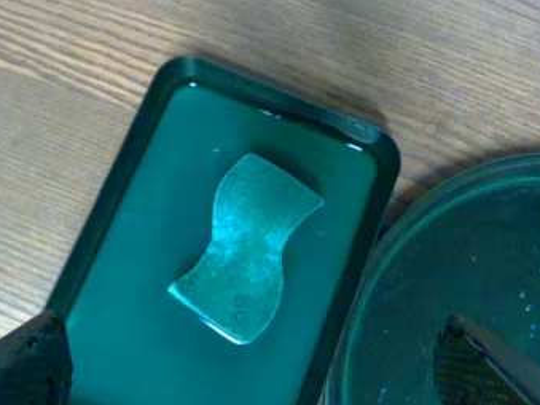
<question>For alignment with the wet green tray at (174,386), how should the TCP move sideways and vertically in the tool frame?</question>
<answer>You'd go 5.5 centimetres left and 22.9 centimetres down.</answer>
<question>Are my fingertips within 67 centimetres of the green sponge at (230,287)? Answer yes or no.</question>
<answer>yes</answer>
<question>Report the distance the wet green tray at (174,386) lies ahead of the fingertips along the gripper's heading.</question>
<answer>18.2 centimetres ahead.</answer>
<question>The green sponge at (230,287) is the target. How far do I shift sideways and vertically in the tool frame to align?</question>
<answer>Go 1.6 centimetres left and 16.8 centimetres down.</answer>
